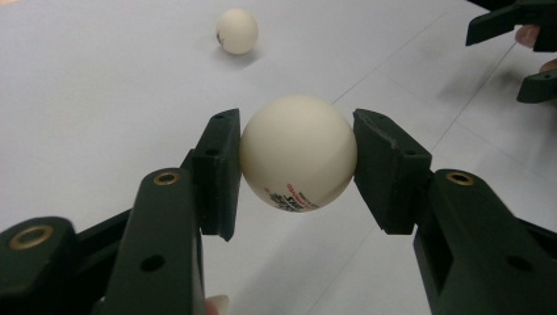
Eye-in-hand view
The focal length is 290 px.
Operator: If I'm looking through this camera, how far away is the surface at (71, 34)?
(A) 270 mm (B) 501 mm
Robot: A
Operator: Distance from the surface at (442, 139) to the surface at (400, 82)?
(A) 77 mm (B) 138 mm (C) 247 mm (D) 444 mm
Robot: A
Operator: Which one is more in the foreground, the surface at (262, 17) or the surface at (166, 83)?
(A) the surface at (166, 83) (B) the surface at (262, 17)
Robot: A
Operator: Where along the depth axis is the surface at (442, 139), counting from the camera?
(A) 256 mm (B) 405 mm (C) 642 mm
Robot: A
Operator: Check which of the surface at (400, 82) and the surface at (210, 222) is farther from the camera.
(A) the surface at (400, 82) (B) the surface at (210, 222)
Robot: A
Operator: Give me the depth of the surface at (548, 163).
(A) 125 mm (B) 255 mm (C) 30 mm (D) 61 mm
Robot: B
